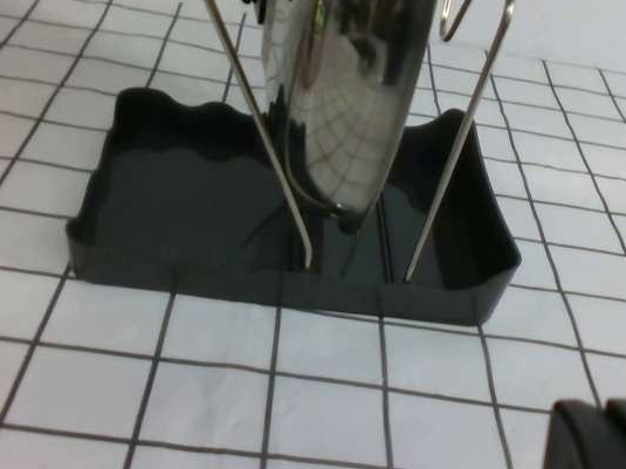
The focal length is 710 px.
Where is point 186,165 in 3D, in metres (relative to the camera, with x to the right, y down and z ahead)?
(-0.073, -0.040, 0.413)

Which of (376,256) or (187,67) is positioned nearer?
(376,256)

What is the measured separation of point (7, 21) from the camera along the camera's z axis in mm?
495

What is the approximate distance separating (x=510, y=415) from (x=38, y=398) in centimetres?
20.2

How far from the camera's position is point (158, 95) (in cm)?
42.5

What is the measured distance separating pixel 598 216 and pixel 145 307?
0.960 feet

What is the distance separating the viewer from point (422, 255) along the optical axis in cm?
39.1

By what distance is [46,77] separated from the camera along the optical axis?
45.2 cm

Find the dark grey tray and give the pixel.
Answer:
(169, 188)

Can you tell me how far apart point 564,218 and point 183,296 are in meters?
0.250

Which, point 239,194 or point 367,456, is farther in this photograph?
point 239,194

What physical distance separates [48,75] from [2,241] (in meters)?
0.156

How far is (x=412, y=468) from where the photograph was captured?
0.943ft

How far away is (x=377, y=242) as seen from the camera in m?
0.394

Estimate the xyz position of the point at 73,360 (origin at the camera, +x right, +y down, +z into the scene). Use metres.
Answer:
(-0.099, 0.053, 0.295)

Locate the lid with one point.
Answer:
[355, 82]

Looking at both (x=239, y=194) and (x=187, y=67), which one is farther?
(x=187, y=67)

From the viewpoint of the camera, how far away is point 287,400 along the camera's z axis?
300mm

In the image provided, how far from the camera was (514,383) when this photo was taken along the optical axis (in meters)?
0.334
